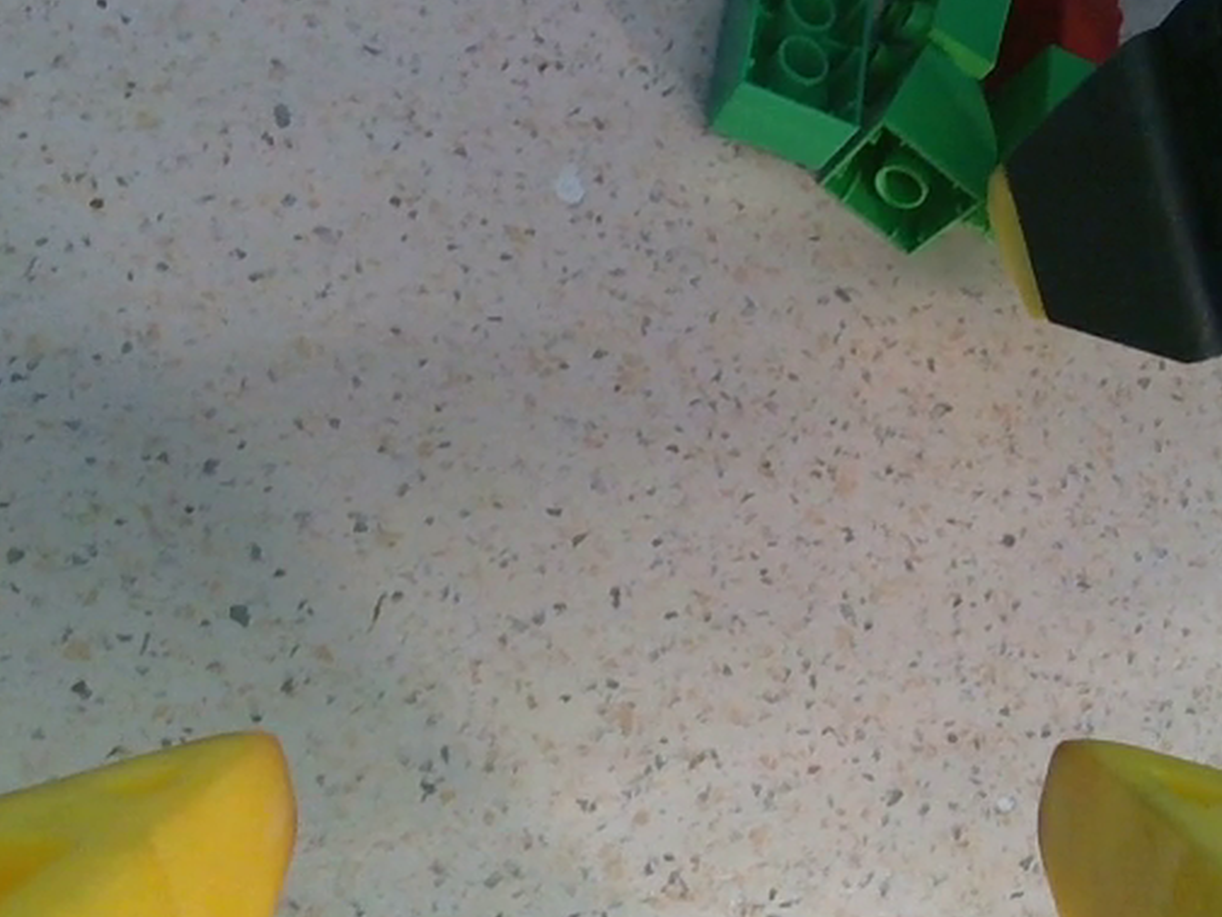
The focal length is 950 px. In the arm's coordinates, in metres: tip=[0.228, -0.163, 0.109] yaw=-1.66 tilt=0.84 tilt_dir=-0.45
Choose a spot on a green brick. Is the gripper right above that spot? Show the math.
Green brick: pixel (918, 168)
Spot straight below the gripper: (479, 759)
Offset right in the picture ≈ 0.091 m
Offset up in the picture ≈ 0.136 m
Picture right, in the arm's axes = (cos(yaw), sin(yaw)) = (cos(-1.66), sin(-1.66)) = (-0.089, -0.996)
Picture up, in the arm's axes = (-sin(yaw), cos(yaw)) = (0.996, -0.089)
Move = offset right × picture right + offset up × picture up = 0.091 × (-0.089, -0.996) + 0.136 × (0.996, -0.089) = (0.127, -0.103) m
Target = tip + move = (0.228, -0.163) + (0.127, -0.103) = (0.355, -0.266) m
Length of the move = √(0.127² + (-0.103)²) = 0.164 m
Lined up (within 0.02 m)? 0.164 ≥ 0.02, so no
